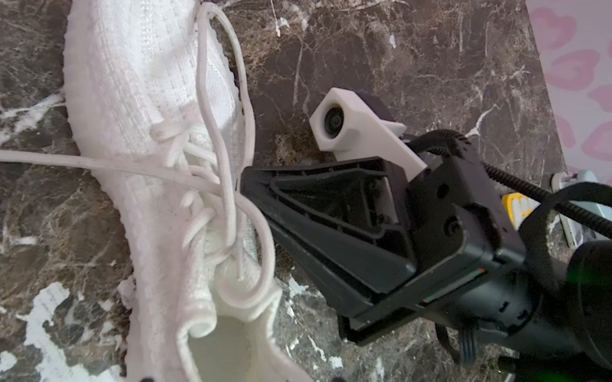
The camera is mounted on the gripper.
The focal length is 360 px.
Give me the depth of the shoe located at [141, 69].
16.5 cm

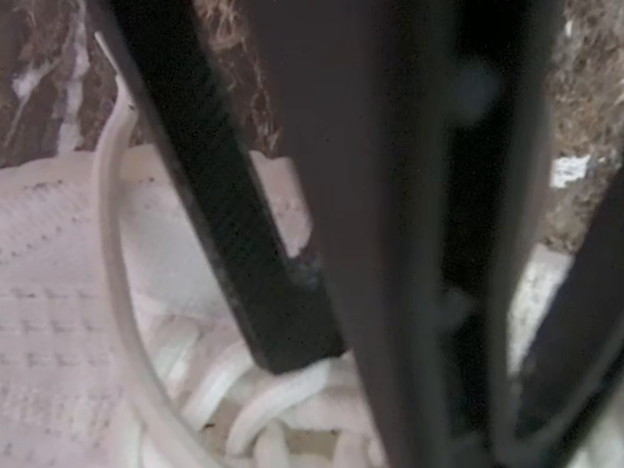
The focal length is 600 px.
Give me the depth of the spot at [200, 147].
7.4 cm

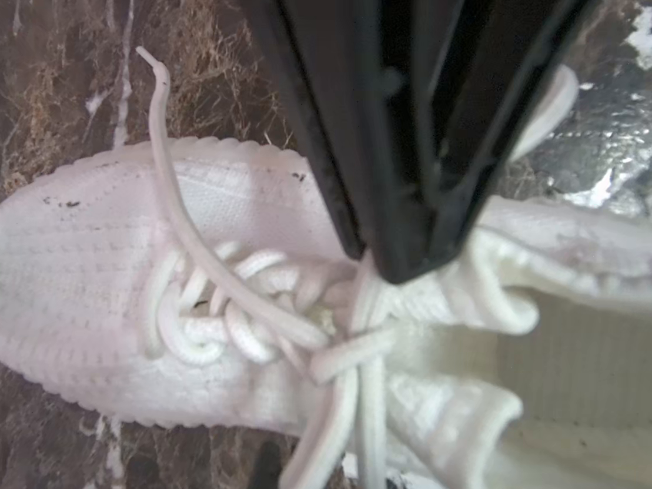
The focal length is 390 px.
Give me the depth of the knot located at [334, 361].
7.6 cm

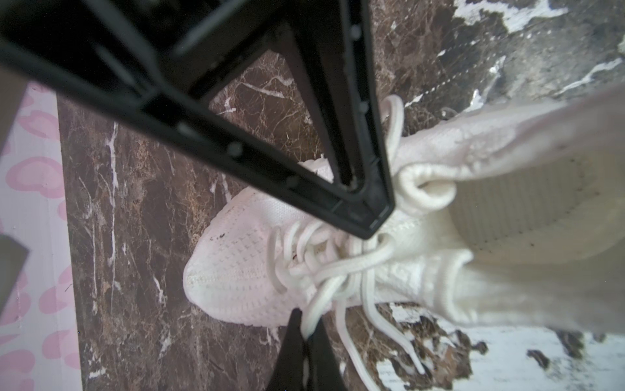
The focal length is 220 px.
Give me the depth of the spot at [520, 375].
11.2 cm

